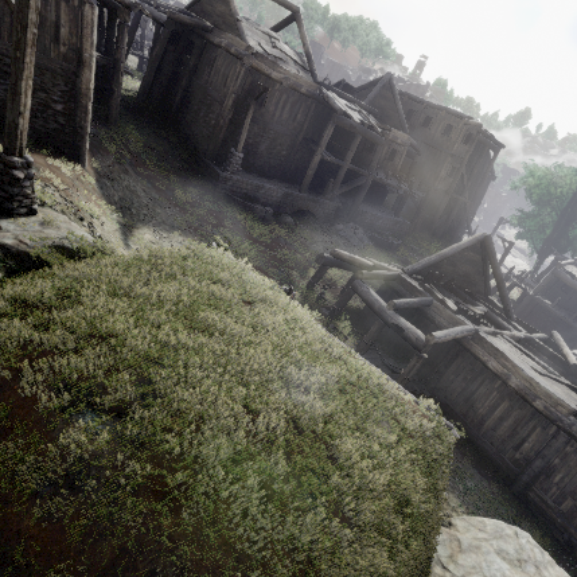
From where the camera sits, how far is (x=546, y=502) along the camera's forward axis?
12733mm

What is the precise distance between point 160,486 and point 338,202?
25.1 meters

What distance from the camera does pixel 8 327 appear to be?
7.44m

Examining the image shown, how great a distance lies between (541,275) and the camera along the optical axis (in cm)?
3481

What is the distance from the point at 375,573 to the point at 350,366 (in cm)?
415

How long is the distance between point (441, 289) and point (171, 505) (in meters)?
16.0

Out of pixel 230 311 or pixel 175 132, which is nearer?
pixel 230 311

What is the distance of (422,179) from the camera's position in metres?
36.2

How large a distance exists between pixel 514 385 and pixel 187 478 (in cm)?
1253

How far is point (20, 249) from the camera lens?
398 inches

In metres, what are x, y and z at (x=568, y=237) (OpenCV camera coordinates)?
(25.54, -4.70, 36.56)

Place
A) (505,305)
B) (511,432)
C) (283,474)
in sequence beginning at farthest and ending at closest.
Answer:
(505,305), (511,432), (283,474)

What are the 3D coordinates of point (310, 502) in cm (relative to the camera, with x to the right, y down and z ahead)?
(35, 326, 635)

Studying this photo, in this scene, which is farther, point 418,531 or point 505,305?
point 505,305

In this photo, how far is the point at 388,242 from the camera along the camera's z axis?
3014 centimetres

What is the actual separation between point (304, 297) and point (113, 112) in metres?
12.2

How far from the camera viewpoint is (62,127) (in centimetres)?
1631

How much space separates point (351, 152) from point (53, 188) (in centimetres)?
1814

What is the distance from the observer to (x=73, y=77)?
15763mm

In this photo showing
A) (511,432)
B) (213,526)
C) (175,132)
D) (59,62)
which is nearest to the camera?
(213,526)

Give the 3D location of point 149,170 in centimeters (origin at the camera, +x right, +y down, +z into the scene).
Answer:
(-634, -551, 2187)

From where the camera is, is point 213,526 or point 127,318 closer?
point 213,526

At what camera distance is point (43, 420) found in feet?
20.6
